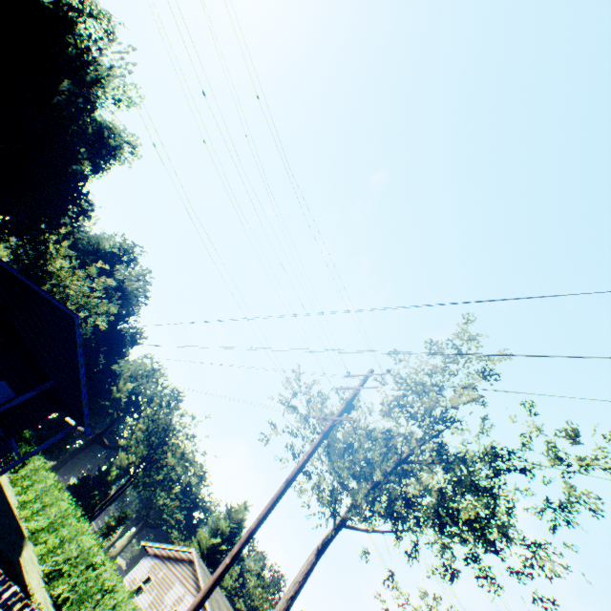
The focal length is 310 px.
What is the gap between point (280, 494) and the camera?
27.6 feet

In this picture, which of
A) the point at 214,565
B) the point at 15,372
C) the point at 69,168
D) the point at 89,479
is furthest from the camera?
the point at 89,479

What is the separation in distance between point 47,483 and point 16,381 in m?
10.9

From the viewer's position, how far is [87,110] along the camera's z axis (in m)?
53.4

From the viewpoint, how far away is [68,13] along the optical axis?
40219 mm

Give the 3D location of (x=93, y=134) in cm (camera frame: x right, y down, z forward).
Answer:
(-3457, -2789, 4972)

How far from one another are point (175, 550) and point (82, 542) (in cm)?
1437

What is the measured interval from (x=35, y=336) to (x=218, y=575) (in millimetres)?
14164

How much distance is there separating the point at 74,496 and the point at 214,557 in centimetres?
3339

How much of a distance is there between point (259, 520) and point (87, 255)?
77975 millimetres

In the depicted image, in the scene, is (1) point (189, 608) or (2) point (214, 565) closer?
(1) point (189, 608)

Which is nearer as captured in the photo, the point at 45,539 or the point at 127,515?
the point at 45,539

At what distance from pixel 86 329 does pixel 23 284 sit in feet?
161

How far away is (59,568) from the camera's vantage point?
15.8m

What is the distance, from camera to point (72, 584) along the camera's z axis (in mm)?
14250

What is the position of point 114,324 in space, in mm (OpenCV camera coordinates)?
(-40962, 3984, 65375)

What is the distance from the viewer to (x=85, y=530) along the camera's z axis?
18281 millimetres

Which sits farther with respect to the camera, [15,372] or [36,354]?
[15,372]

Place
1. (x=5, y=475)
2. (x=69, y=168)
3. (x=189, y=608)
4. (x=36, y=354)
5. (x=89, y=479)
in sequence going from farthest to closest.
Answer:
(x=89, y=479) > (x=69, y=168) > (x=5, y=475) > (x=36, y=354) > (x=189, y=608)

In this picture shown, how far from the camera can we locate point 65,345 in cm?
1545

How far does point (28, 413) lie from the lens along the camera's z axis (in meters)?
17.9

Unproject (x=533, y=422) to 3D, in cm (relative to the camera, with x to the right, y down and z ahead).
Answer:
(1233, 633, 1655)

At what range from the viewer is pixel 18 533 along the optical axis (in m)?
17.0
